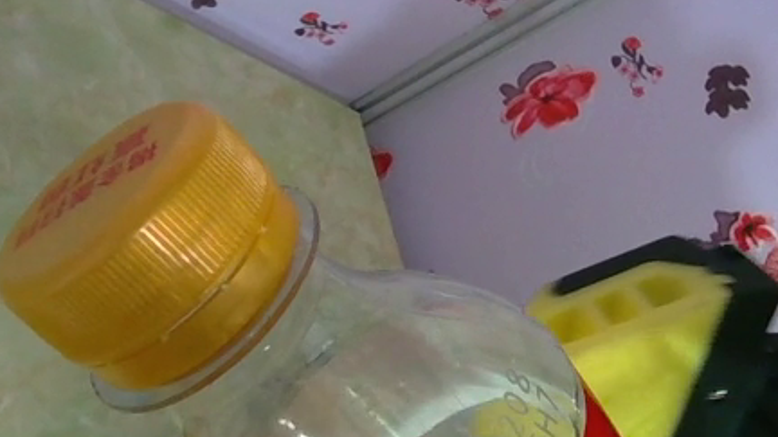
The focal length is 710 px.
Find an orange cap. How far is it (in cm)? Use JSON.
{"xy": [152, 252], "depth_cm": 6.6}
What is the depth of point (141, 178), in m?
0.071
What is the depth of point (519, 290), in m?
0.824
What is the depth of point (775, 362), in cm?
17.3
